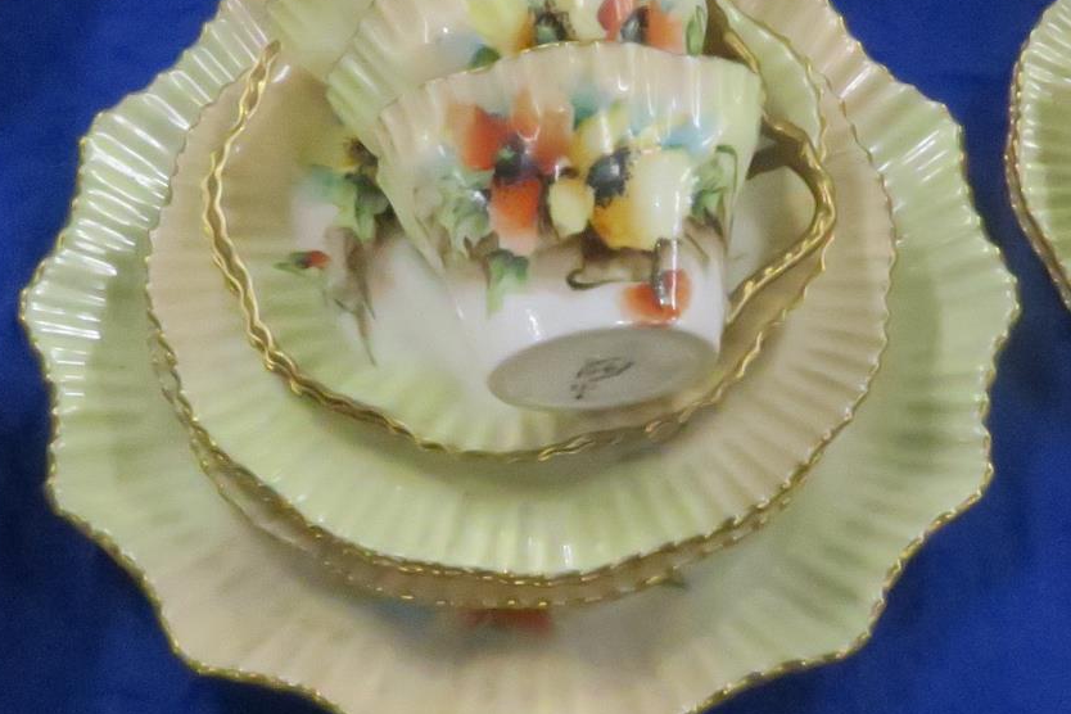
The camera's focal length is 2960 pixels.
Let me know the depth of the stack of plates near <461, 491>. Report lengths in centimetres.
68.6
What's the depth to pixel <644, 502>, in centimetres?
68.9
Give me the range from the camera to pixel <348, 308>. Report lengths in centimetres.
69.8
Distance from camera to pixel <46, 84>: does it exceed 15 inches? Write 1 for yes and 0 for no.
1
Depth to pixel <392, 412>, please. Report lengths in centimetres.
68.6
